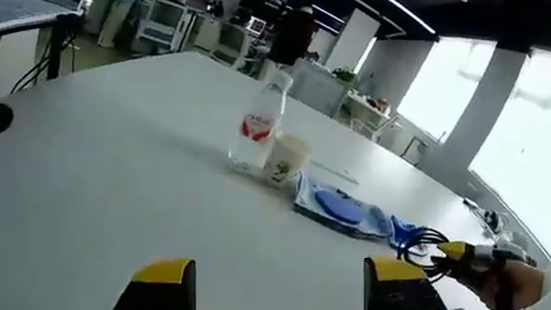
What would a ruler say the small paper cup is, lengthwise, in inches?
3.6
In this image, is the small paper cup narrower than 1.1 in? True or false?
False
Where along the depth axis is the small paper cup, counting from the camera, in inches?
15.5
